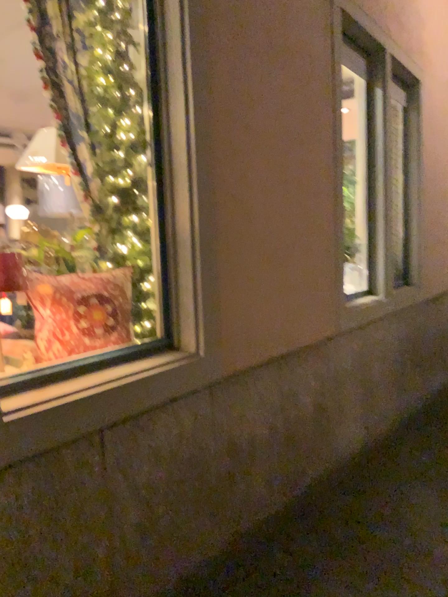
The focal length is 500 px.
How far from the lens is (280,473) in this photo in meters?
2.68

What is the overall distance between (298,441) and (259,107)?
1.84 m

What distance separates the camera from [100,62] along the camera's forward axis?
6.98ft

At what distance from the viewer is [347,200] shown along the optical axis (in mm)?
4102

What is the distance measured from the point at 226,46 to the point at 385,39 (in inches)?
101

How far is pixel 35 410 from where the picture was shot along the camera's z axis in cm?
153

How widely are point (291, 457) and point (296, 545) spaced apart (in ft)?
1.53

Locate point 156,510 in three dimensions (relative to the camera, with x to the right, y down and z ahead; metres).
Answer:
(-0.26, 0.84, 1.91)

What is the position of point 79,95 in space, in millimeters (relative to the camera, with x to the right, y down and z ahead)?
(-645, -882, 2240)

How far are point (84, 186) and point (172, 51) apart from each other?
710 millimetres

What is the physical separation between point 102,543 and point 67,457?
35 centimetres

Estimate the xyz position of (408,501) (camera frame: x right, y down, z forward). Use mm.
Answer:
(1115, 1260, 3000)

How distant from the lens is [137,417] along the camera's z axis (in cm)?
186

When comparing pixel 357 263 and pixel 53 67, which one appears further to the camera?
pixel 357 263

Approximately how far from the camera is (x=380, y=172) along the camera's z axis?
432 cm

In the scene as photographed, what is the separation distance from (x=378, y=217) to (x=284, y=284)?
1.95 m

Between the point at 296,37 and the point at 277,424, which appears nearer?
the point at 277,424

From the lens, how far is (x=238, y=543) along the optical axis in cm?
237

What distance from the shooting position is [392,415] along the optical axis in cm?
428

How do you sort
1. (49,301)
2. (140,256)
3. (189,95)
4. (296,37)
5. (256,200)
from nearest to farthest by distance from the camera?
(49,301) → (189,95) → (140,256) → (256,200) → (296,37)

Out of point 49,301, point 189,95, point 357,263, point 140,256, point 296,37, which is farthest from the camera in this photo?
point 357,263

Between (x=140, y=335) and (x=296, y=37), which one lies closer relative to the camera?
(x=140, y=335)

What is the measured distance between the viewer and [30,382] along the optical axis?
1.65 metres
